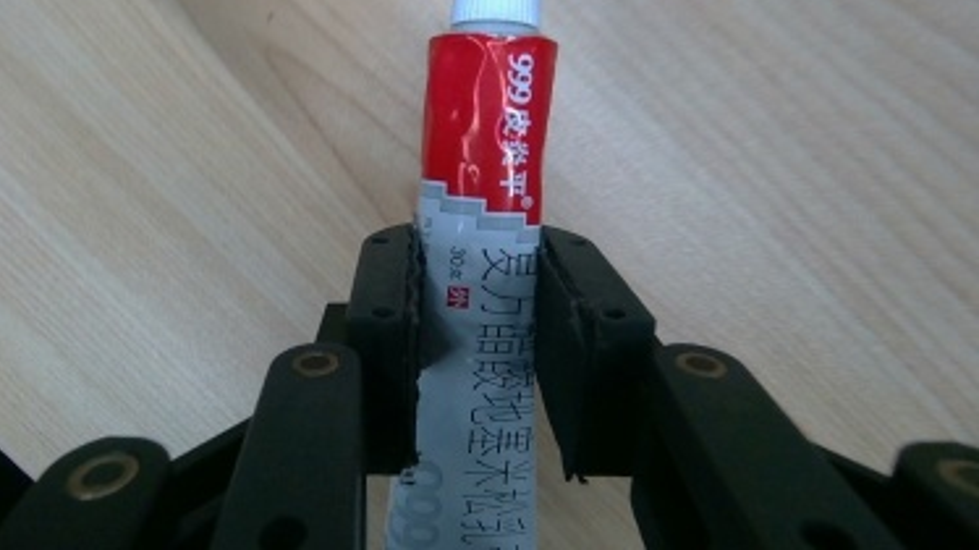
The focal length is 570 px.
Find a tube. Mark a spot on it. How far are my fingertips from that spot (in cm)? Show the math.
Where the fingertips would meet: pixel (468, 268), depth ≈ 11.2 cm
Tube: pixel (464, 496), depth ≈ 9.6 cm
Forward = object depth - fingertip depth = 9.6 - 11.2 = -1.6 cm
Right of the fingertips ≈ -0.2 cm
Down from the fingertips ≈ 3.7 cm
Distance = √(forward² + right² + down²) = √((-1.6)² + (-0.2)² + 3.7²) = 4.0 cm
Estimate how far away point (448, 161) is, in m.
0.093
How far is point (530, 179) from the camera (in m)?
0.093
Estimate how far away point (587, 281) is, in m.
0.084
